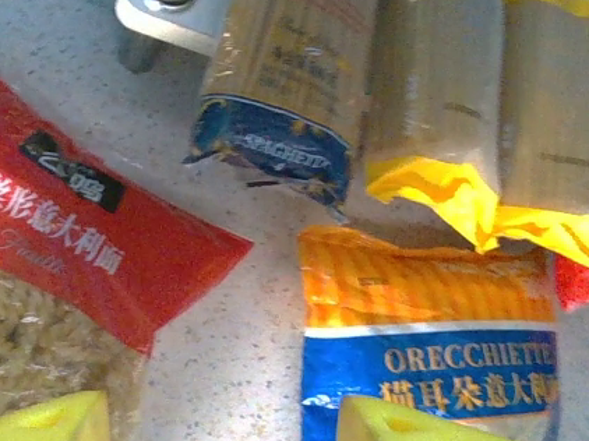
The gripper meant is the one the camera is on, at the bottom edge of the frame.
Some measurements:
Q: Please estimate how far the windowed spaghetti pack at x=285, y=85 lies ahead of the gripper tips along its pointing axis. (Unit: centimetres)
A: 16.6
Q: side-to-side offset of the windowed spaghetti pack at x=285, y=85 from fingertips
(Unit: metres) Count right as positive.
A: 0.026
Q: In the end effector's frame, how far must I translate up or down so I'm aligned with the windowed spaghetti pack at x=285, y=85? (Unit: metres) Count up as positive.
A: 0.020
